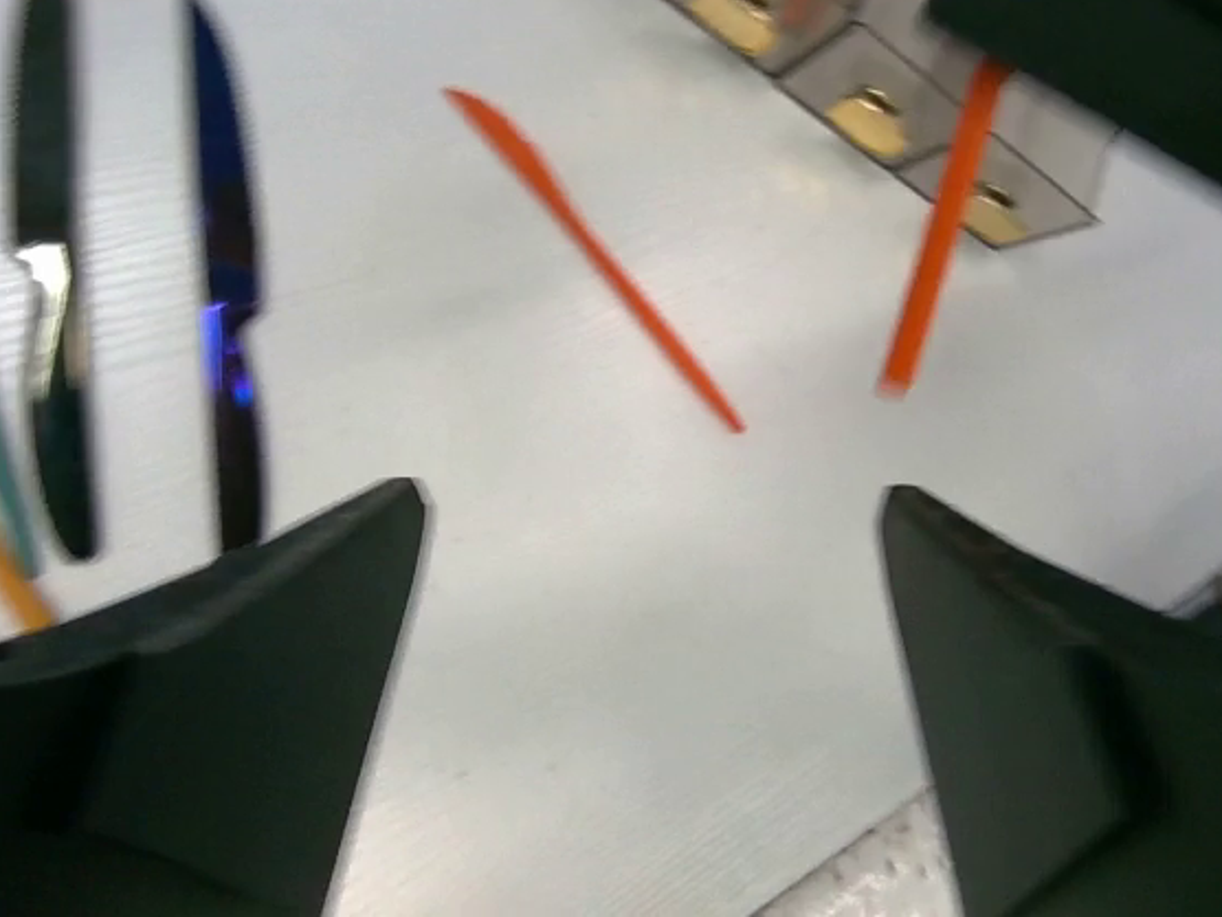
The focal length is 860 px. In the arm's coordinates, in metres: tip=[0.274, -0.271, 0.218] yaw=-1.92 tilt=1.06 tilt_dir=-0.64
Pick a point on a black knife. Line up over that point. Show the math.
Black knife: pixel (45, 124)
Spot straight below the gripper: (432, 498)
Error right in the image ≈ -0.129 m
Error up in the image ≈ 0.121 m
Image right, in the arm's axes = (cos(yaw), sin(yaw)) = (cos(-1.92), sin(-1.92)) = (-0.342, -0.940)
Image up, in the arm's axes = (-sin(yaw), cos(yaw)) = (0.940, -0.342)
Move = error right * image right + error up * image up = -0.129 * (-0.342, -0.940) + 0.121 * (0.940, -0.342) = (0.158, 0.080) m
New position = tip + move = (0.274, -0.271) + (0.158, 0.080) = (0.432, -0.191) m
Length of the move = sqrt(0.158^2 + 0.080^2) = 0.177 m
Already lined up (within 0.02 m)? 0.177 >= 0.02, so no
